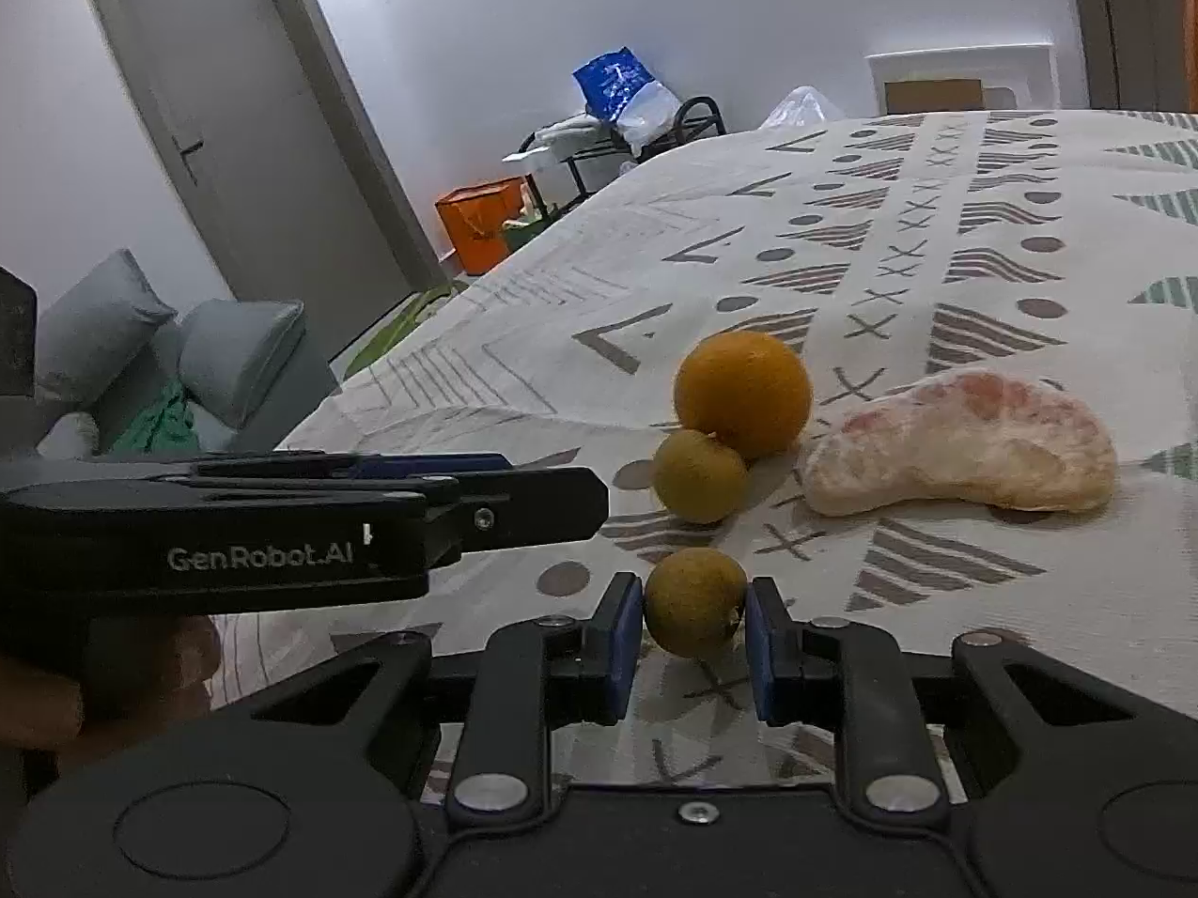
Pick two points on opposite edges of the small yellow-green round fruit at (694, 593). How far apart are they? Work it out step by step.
Actual span ≈ 2.2 cm
Opposite edges: (679, 655), (706, 547)
Apparent span = √((706 - 679)² + (655 - 547)²) = 111 px
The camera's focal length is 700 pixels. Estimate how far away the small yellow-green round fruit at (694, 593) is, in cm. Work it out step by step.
Depth = focal length · actual span / apparent span = 700 · 2.2 / 111 = 13.9 cm
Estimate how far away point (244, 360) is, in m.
1.30
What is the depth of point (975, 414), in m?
0.19
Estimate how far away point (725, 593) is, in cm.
13.1
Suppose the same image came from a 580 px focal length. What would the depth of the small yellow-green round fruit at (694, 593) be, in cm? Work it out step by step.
Depth = focal length · actual span / apparent span = 580 · 2.2 / 111 = 11.5 cm
